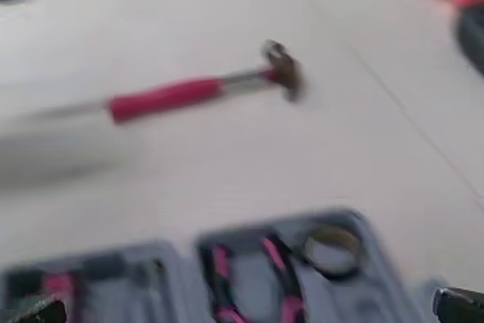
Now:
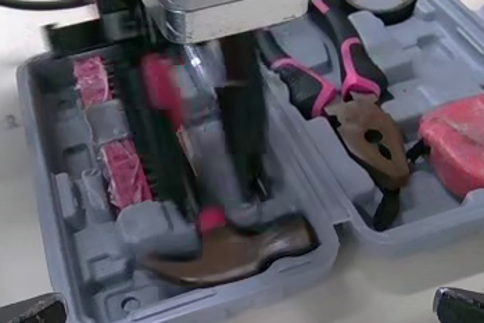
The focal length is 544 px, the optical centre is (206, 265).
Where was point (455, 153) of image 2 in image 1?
out of view
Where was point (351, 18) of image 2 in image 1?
[300, 274]
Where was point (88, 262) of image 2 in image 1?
out of view
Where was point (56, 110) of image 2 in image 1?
hidden
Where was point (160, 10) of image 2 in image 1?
moved
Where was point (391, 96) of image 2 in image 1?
out of view
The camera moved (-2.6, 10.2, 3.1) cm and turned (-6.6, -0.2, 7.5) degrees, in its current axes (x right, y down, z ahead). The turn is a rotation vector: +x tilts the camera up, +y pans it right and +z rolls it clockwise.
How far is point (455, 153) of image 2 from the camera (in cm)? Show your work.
Match in image 1: out of view, so can't triangulate
Estimated depth ≈ 24.1 cm
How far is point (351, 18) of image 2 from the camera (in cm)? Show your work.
Match in image 1: (300, 274)
Lens distortion: small
Corrected for the turn = (300, 274) rotated by (6.6, 0.2, -7.5) degrees = (299, 199)
Shift in y = 199 - 18 = 181 px
Pixels from centre = 199 - 265 = -66 px
Depth = (focal length × move down - pixels from centre × move ahead) / shift = (544 × 10.2 - (-66) × 3.1) / 181 = (5548.8 - (-204.6)) / 181 = 5753.4 / 181 = 31.8 cm
